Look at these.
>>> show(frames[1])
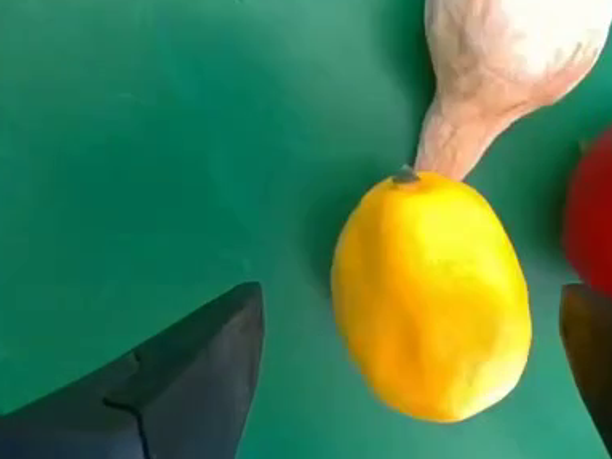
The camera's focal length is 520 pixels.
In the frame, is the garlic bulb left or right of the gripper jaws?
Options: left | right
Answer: right
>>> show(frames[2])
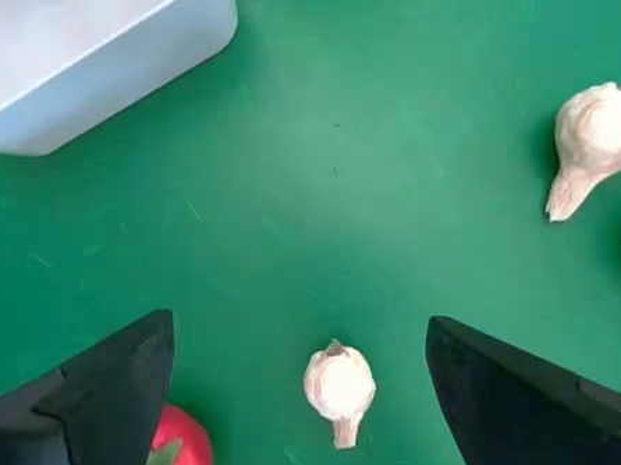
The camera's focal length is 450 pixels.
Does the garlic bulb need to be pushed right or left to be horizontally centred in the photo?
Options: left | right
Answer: left
